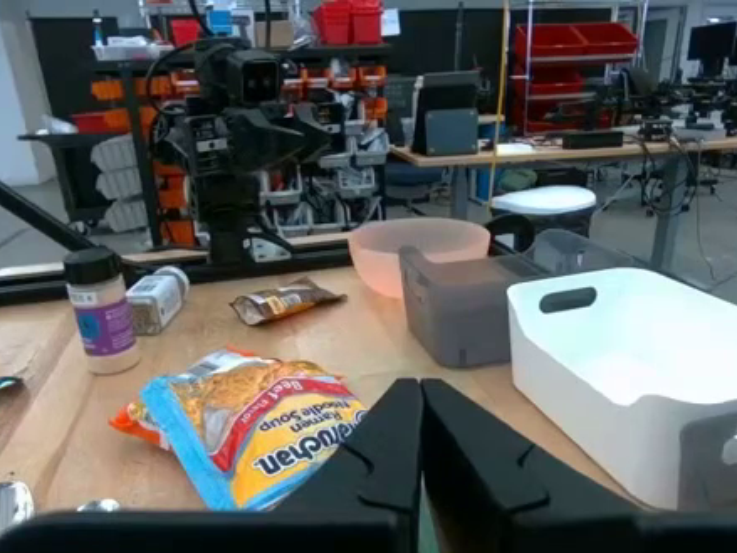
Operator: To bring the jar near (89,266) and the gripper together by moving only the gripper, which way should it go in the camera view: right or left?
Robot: left
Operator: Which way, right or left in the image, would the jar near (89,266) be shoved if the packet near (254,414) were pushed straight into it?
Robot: left
